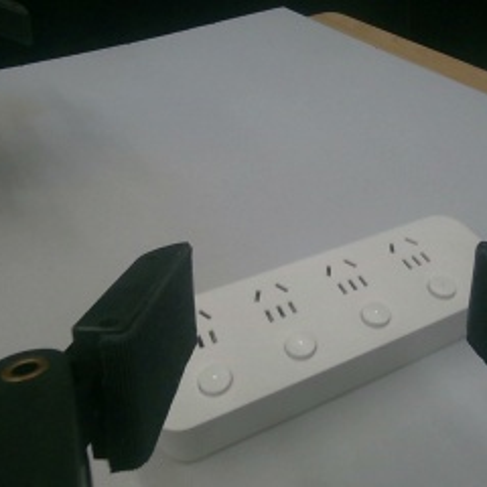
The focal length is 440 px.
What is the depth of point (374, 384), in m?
0.23
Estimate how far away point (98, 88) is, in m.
0.47
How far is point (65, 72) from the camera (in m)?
0.49
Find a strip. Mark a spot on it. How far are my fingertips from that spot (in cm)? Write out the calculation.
Where the fingertips would meet: at (320, 269), depth ≈ 11.2 cm
Strip: at (333, 305), depth ≈ 22.4 cm
Ahead = object depth - fingertip depth = 22.4 - 11.2 = 11.2 cm
Right of the fingertips ≈ 1.6 cm
Down from the fingertips ≈ 2.5 cm
Total distance = sqrt(ahead^2 + right^2 + down^2) = sqrt(11.2^2 + 1.6^2 + 2.5^2) = 11.6 cm
